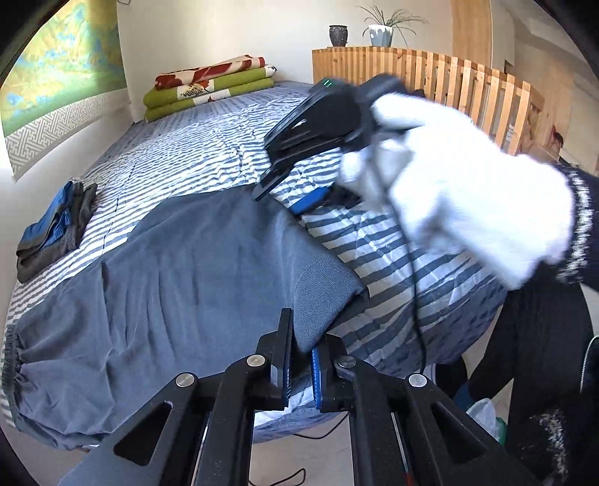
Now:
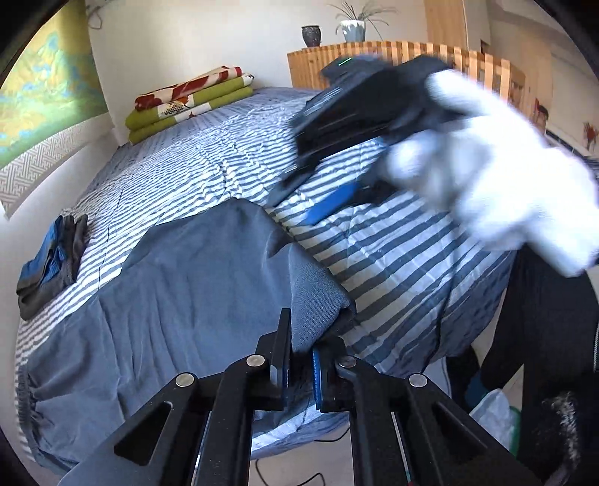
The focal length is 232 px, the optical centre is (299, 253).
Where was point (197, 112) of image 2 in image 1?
[216, 97]
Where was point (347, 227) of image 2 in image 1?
[359, 221]
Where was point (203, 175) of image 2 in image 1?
[219, 157]
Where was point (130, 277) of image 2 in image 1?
[134, 248]
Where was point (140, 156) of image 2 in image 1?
[155, 133]
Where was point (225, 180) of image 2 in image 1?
[241, 163]
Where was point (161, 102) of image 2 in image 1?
[181, 83]
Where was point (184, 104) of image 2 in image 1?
[204, 87]
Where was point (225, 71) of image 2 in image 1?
[249, 60]
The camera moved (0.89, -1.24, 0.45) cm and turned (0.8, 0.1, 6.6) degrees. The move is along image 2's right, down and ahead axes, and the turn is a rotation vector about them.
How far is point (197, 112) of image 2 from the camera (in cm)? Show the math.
Same point in image 1: (216, 97)
Lens distortion: too large to triangulate
Estimated depth ~ 121.5 cm
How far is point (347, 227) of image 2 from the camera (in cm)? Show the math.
Same point in image 1: (359, 221)
Lens distortion: small
With the camera's turn undone = (359, 221) rotated by (-0.8, -0.1, -6.6) degrees = (355, 218)
Shift in y = 218 - 227 = -9 px, too small to triangulate
Estimated depth ~ 26.8 cm
